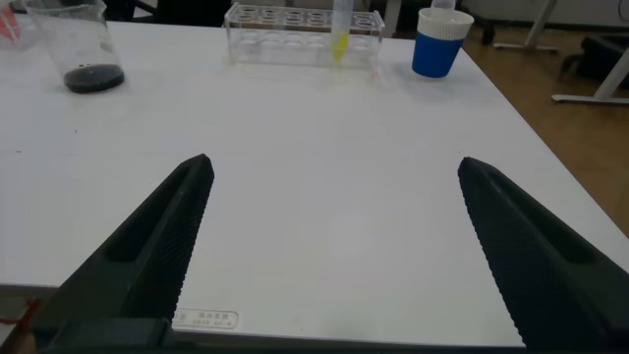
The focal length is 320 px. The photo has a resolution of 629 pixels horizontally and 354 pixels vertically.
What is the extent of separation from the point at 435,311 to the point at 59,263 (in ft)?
0.95

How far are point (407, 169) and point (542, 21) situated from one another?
3.04m

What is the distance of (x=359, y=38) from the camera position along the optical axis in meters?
0.55

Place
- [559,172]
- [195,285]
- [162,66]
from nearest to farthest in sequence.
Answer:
1. [195,285]
2. [559,172]
3. [162,66]

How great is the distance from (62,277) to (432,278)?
0.28 meters

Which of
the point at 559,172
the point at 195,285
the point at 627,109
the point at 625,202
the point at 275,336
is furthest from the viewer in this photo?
the point at 627,109

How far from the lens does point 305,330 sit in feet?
0.71

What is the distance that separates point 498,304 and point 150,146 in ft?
1.20

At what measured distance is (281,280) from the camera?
245mm

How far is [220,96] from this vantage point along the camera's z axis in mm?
439

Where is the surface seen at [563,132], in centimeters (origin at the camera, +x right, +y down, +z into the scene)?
(140.2, -26.8, 176.0)

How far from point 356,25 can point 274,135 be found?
26.6 cm

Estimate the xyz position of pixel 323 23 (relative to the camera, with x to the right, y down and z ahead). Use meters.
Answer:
(0.019, -0.255, 0.515)

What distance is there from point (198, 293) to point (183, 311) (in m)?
0.01

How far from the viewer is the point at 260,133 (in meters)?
0.38

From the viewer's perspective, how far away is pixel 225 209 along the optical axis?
0.962 feet

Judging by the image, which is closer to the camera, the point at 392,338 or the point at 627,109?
the point at 392,338

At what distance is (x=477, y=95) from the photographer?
0.47 metres

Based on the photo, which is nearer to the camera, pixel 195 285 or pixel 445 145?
pixel 195 285

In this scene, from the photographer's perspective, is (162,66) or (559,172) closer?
(559,172)

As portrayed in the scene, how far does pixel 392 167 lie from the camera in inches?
13.72

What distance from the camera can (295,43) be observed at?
51.0cm

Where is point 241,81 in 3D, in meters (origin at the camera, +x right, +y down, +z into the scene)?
(-0.106, -0.148, 0.476)
